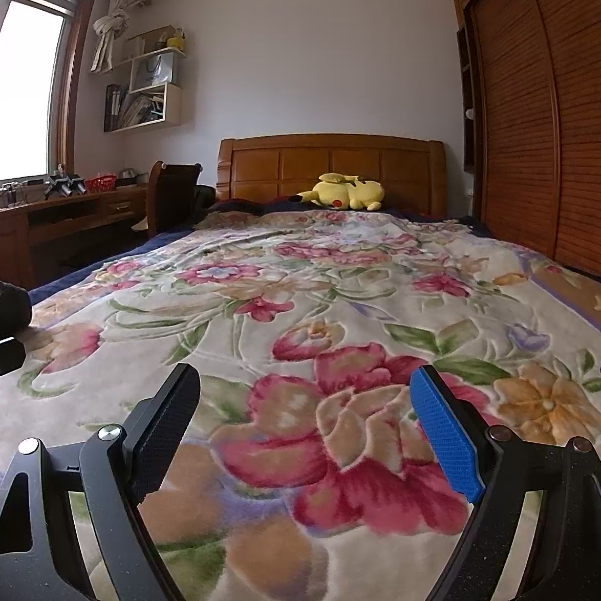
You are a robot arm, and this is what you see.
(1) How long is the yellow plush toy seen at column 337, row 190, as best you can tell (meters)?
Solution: 0.373 m
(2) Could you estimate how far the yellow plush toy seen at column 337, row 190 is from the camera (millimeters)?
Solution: 1610 mm
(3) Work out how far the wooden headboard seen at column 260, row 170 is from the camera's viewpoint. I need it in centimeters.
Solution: 183.7 cm
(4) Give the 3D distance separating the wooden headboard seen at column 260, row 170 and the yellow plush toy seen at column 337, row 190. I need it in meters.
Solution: 0.534 m
